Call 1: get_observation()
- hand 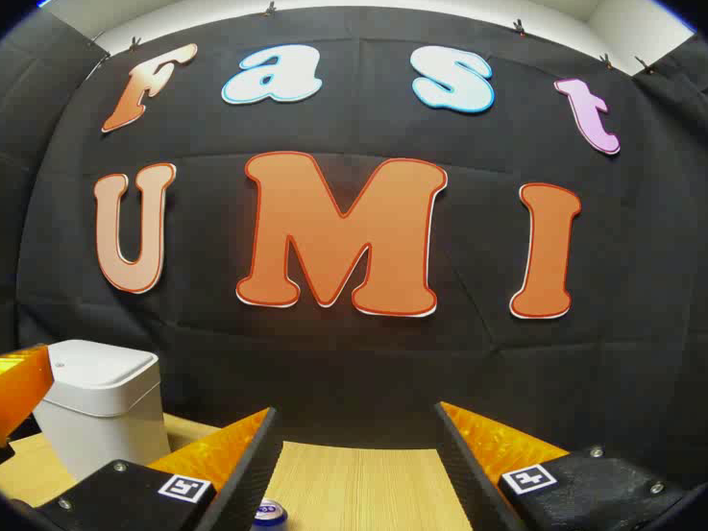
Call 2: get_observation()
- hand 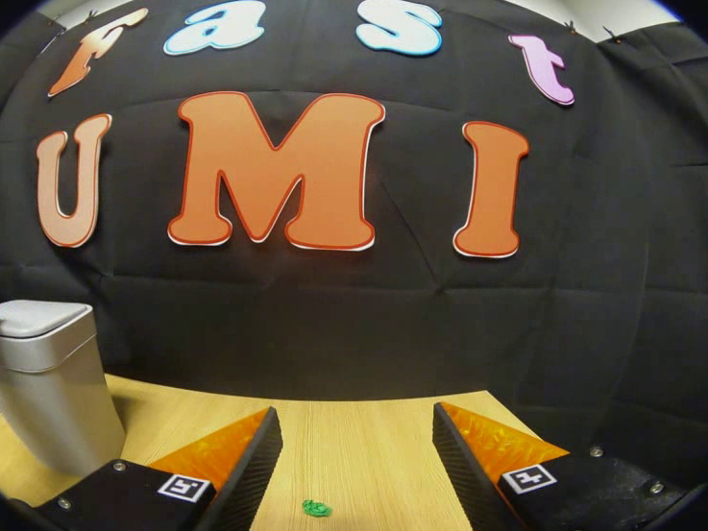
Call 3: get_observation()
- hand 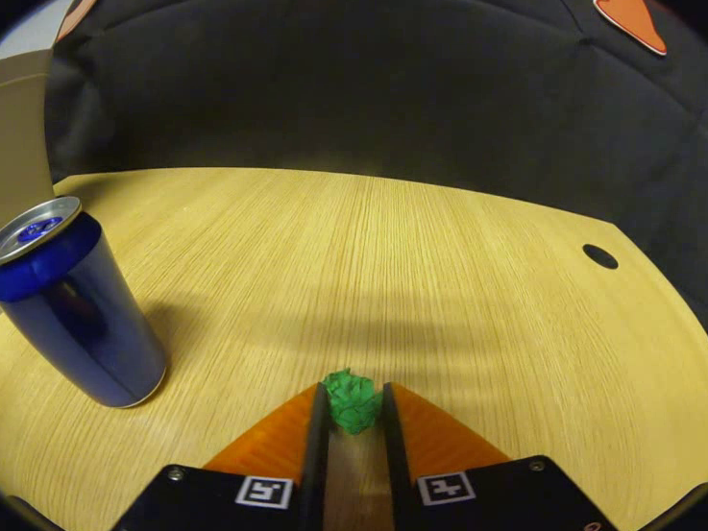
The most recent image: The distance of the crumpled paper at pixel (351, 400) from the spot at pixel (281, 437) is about 0.047 m.
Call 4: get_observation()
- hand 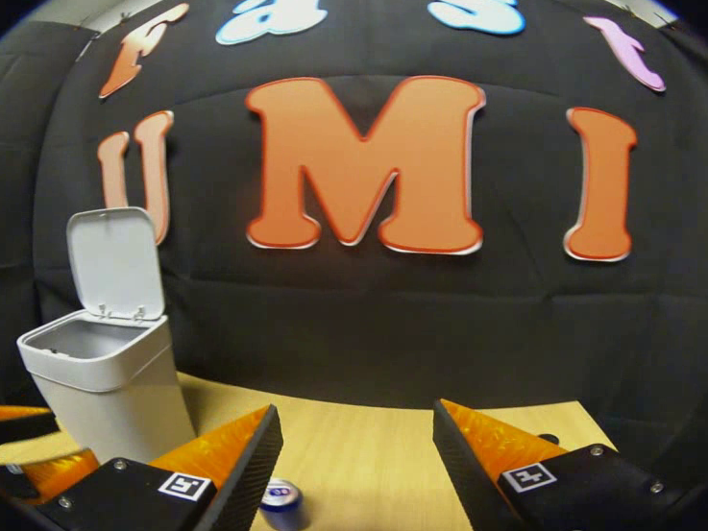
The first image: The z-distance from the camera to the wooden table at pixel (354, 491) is 0.504 m.
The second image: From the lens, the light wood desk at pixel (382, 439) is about 0.581 m away.
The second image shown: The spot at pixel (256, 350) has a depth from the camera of 0.660 m.
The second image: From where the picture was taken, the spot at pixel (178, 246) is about 0.580 m away.
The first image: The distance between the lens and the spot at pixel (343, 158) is 0.665 m.
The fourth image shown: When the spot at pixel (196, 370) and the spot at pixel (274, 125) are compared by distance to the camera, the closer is the spot at pixel (274, 125).
